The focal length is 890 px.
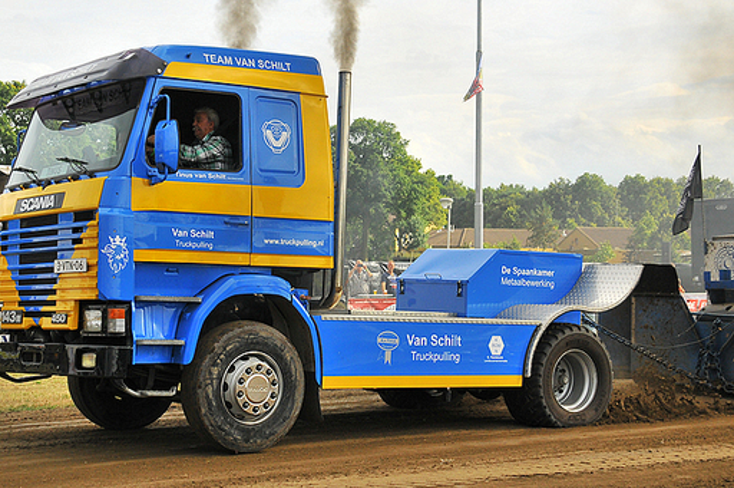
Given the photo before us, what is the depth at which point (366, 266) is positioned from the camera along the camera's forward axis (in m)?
37.0

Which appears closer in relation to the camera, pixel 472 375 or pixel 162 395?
pixel 162 395

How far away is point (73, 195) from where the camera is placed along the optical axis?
734 centimetres

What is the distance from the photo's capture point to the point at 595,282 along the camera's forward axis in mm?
10860

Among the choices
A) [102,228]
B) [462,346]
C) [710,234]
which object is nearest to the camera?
[102,228]

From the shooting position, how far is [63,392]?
13.0 meters

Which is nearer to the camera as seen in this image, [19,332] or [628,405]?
[19,332]

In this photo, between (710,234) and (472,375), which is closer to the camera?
(472,375)

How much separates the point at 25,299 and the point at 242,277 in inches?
76.6

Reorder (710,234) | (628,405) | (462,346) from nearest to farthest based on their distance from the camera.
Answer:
(462,346) → (628,405) → (710,234)

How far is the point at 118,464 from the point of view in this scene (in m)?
7.33

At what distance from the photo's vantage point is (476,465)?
739 centimetres

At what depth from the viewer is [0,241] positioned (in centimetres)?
811

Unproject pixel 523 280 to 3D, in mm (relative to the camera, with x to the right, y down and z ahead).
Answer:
(1827, 426, 10439)

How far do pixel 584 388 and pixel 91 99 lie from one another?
20.2 feet

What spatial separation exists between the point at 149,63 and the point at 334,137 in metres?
2.09

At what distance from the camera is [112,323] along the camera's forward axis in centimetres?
712

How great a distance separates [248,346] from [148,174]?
1684mm

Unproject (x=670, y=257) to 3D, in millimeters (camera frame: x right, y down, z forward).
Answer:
(17030, 765, 50638)

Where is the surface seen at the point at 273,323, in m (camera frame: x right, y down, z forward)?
(-0.87, 0.74, 8.23)

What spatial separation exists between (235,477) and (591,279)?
5756 mm

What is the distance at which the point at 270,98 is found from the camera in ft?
26.8

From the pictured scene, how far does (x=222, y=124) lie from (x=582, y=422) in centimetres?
514
